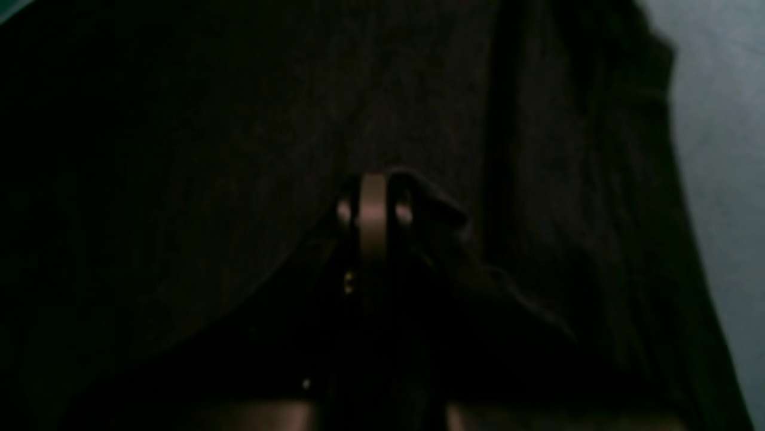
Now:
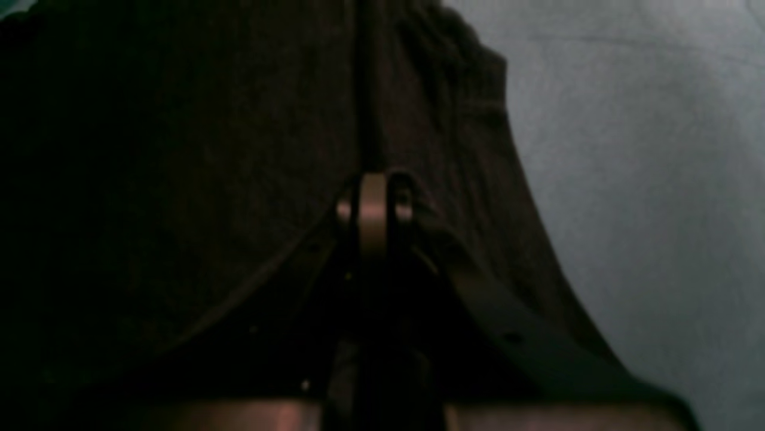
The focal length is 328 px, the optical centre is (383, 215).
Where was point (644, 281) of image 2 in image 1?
out of view
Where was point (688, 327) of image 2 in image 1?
out of view
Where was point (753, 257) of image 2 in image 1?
out of view
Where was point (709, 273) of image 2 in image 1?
out of view
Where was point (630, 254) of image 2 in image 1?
out of view
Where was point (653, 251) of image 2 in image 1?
out of view
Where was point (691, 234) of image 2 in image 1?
out of view
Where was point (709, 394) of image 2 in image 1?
out of view
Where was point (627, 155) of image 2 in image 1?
out of view
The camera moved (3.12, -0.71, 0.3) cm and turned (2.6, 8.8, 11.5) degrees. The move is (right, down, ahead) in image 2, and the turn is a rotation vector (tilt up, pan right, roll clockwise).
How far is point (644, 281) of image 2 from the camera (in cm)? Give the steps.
Same point in image 1: out of view, so can't triangulate
Depth by eye ≈ 12.8 cm
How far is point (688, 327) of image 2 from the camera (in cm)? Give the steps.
Same point in image 1: out of view, so can't triangulate
Depth by eye ≈ 12.3 cm
